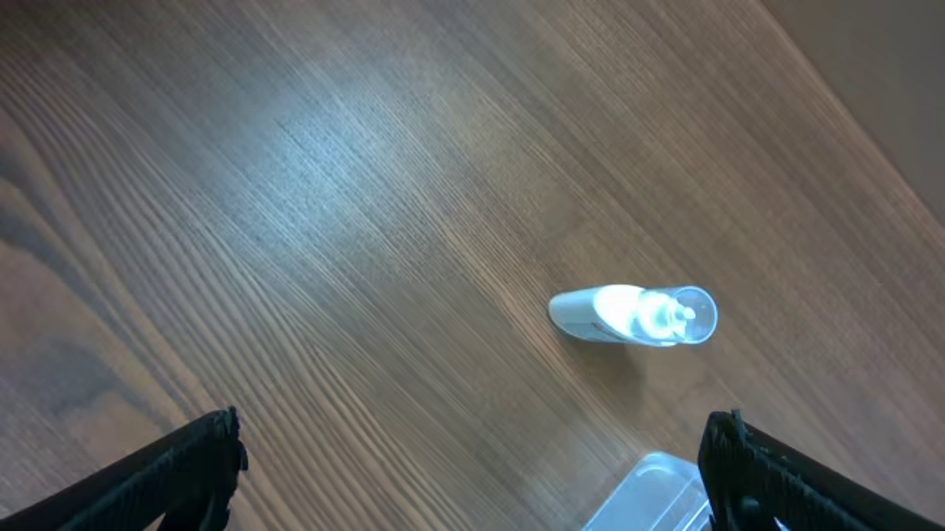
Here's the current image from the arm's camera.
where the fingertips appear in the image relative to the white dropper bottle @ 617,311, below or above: below
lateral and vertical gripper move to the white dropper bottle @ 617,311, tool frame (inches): right 3.3, then down 3.0
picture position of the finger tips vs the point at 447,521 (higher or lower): higher
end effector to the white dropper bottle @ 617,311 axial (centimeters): 17.1
